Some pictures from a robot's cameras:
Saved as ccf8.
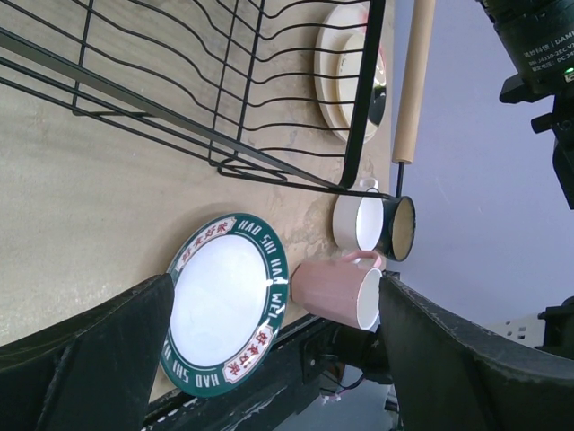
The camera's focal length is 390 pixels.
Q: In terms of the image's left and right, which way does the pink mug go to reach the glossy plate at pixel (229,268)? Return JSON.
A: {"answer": "left"}
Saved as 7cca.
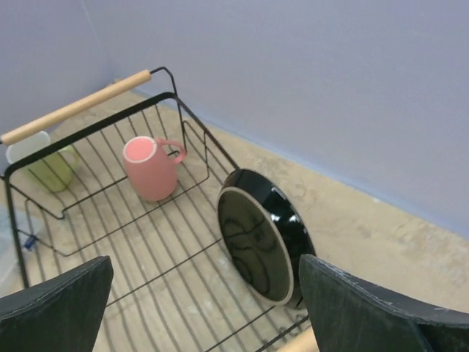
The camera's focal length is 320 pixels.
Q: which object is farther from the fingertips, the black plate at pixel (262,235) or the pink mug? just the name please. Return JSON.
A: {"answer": "pink mug"}
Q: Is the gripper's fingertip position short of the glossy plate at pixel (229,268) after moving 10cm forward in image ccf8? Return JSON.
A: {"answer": true}
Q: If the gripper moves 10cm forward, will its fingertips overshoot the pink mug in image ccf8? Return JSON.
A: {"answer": false}
